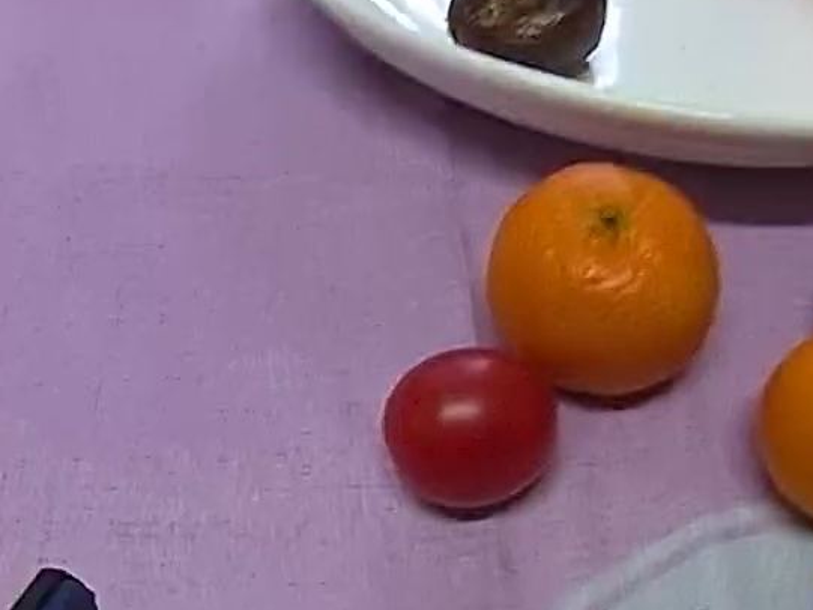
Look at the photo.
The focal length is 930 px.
Which appears later when sweeping across the photo from right to left, the small red tomato at (472,421) or the orange at (598,266)?
the small red tomato
If the small red tomato at (472,421) tows the orange at (598,266) behind it, which way is the pair heading in the image, left or right?
left
